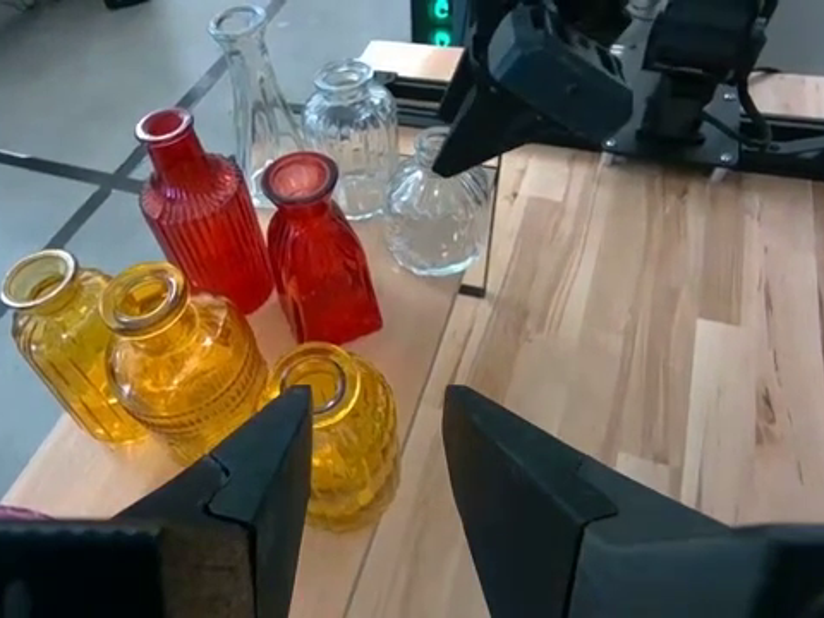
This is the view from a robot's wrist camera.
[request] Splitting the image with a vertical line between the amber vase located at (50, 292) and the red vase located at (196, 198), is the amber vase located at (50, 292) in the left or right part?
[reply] left
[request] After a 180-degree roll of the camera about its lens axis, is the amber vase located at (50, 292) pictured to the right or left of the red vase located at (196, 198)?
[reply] right
